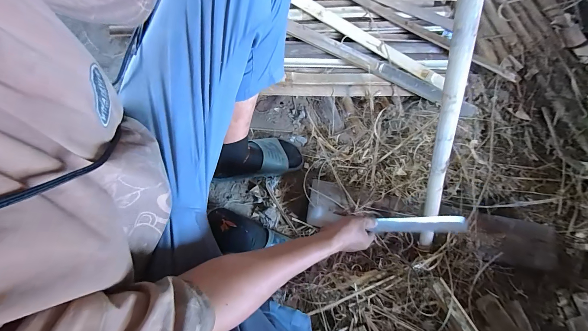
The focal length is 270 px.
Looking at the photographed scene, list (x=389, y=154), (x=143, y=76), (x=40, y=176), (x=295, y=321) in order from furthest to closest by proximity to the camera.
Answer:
(x=389, y=154) > (x=295, y=321) > (x=143, y=76) > (x=40, y=176)

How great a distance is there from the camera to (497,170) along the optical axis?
2.670ft

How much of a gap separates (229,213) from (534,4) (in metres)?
1.328

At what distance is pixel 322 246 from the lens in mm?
459

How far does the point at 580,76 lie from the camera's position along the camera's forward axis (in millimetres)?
932

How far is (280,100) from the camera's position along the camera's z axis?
0.851 metres

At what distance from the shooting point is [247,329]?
386mm

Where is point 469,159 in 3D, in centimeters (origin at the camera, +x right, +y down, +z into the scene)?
(52.1, -1.9, 79.8)

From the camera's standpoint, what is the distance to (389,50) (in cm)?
85.1

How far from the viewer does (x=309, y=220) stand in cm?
55.1

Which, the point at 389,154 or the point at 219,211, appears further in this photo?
the point at 389,154

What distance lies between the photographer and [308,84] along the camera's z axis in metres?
0.818

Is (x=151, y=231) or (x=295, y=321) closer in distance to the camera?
(x=151, y=231)

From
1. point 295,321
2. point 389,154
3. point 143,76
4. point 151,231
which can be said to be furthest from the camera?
point 389,154

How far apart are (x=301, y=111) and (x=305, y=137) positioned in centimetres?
8.9

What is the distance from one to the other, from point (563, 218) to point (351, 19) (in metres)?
0.882

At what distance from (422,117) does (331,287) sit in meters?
0.584

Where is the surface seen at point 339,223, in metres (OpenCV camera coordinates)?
(0.087, 0.112, 0.518)

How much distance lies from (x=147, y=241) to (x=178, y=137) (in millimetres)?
160

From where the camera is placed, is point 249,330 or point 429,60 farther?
point 429,60

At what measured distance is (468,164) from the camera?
2.608ft

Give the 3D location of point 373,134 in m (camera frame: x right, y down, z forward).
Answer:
(0.244, -0.095, 0.822)

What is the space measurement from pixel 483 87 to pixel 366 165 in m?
0.496
